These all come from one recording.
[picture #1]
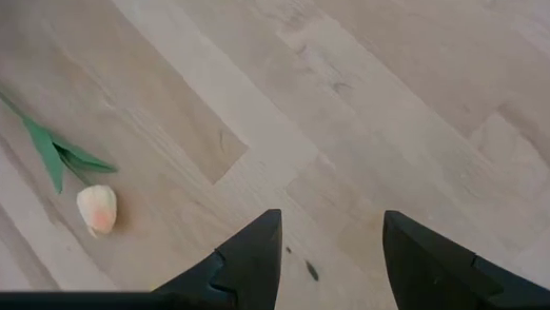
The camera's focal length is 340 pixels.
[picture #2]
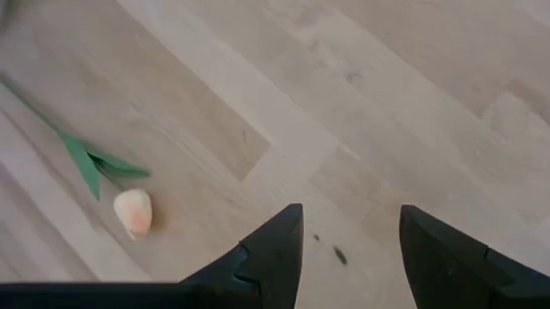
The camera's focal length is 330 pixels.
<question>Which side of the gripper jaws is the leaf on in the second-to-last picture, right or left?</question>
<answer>Left.</answer>
